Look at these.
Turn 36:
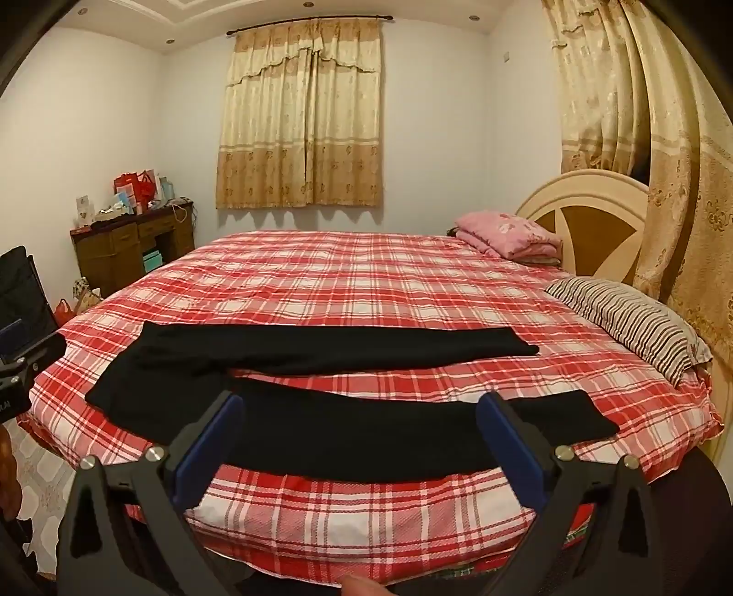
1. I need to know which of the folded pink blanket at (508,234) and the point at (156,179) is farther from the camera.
point at (156,179)
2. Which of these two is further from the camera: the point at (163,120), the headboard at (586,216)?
point at (163,120)
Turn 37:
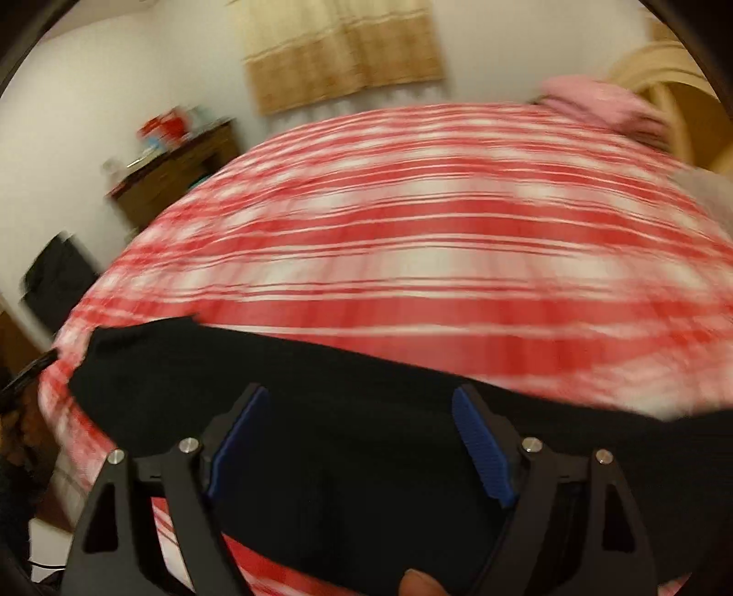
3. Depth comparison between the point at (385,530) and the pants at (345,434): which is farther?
pants at (345,434)
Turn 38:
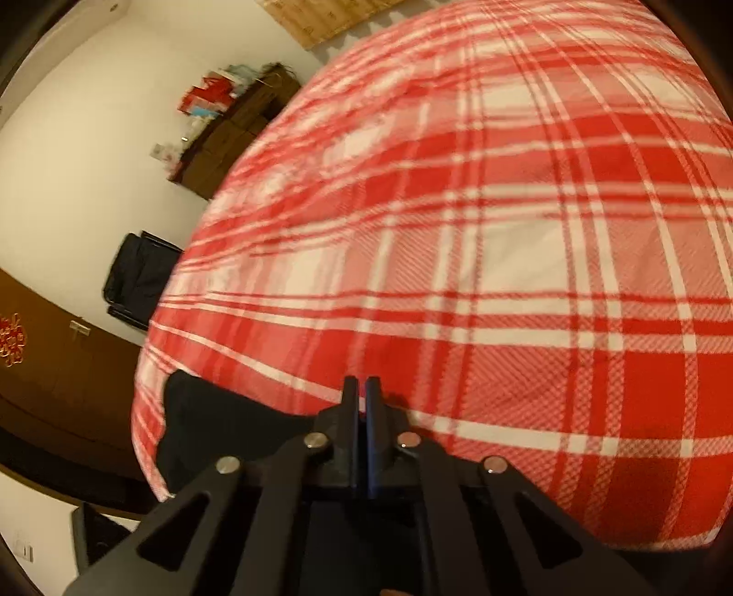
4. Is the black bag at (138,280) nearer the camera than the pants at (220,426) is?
nope
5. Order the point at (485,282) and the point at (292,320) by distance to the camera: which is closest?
point at (485,282)
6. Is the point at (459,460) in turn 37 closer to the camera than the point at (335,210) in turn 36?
yep
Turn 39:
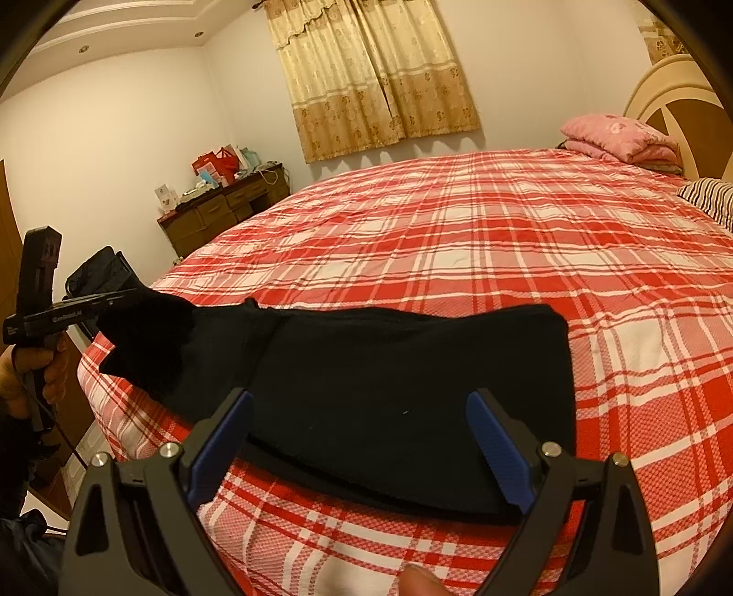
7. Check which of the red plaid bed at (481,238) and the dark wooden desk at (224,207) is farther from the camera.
dark wooden desk
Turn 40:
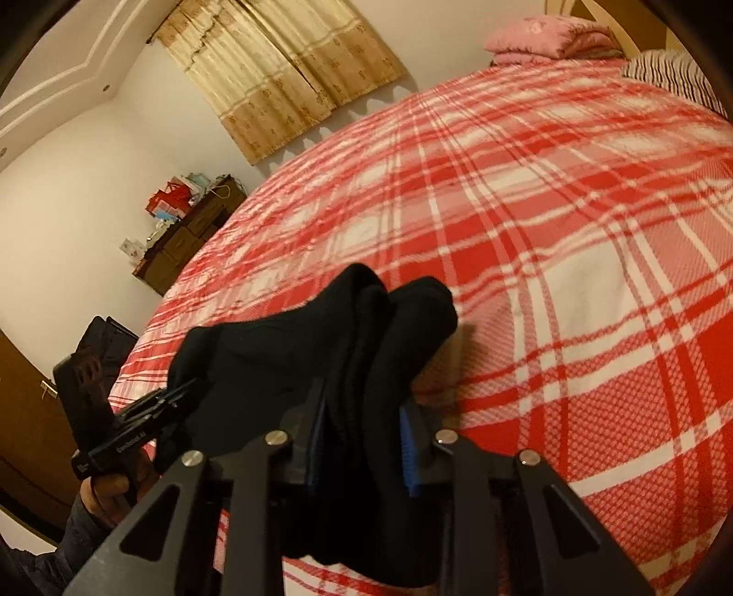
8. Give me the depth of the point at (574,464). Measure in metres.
0.07
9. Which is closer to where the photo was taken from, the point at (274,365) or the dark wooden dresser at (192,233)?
point at (274,365)
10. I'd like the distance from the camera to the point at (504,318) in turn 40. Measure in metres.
0.13
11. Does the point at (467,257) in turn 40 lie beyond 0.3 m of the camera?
nope
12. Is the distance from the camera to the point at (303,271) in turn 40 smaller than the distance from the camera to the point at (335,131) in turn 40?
yep
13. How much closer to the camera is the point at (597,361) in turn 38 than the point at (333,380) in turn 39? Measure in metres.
0.11
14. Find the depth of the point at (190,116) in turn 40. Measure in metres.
1.88
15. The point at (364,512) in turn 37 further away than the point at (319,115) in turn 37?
nope
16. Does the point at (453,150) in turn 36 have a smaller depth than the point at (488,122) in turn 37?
nope
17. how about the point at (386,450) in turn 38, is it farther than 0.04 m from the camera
yep
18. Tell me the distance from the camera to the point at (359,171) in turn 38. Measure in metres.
0.23
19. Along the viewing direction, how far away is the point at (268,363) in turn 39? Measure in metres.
0.22
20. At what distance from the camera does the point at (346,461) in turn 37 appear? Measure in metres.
0.15
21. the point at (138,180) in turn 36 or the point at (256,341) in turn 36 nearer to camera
point at (256,341) in turn 36
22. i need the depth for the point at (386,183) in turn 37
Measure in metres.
0.40
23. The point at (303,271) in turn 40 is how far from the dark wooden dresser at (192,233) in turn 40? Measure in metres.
2.14
